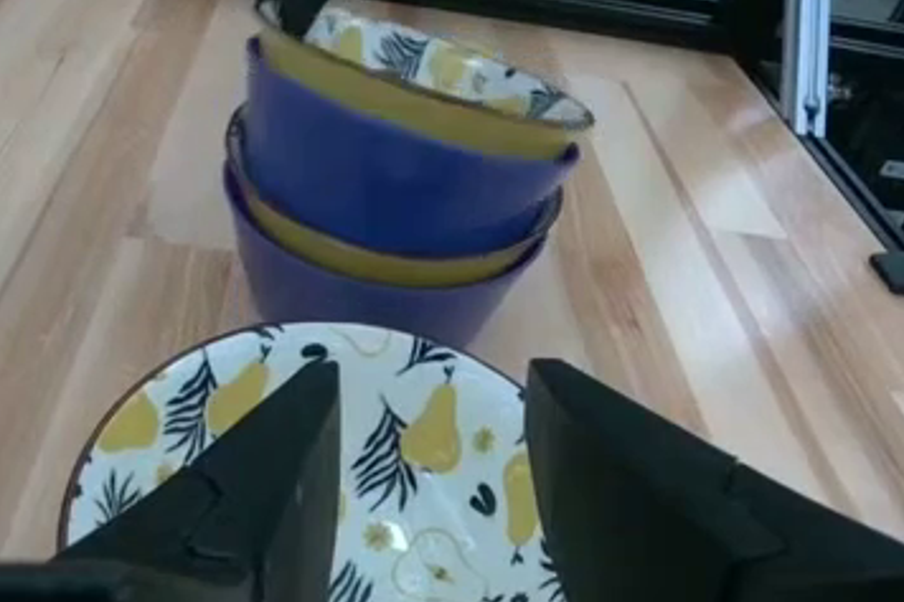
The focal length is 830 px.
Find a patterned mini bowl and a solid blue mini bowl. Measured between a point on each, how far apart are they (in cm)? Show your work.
Patterned mini bowl: pixel (323, 250), depth ~ 23.6 cm
Solid blue mini bowl: pixel (415, 196), depth ~ 21.9 cm
Gap across the image ~ 2.9 cm
Depth gap = 23.6 - 21.9 = 1.7 cm
Straight-line distance = sqrt(gap across the image**2 + depth gap**2) = sqrt(2.9**2 + 1.7**2) = 3.4 cm
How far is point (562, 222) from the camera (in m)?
0.386
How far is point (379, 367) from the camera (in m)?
0.222
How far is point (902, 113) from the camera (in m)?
0.608
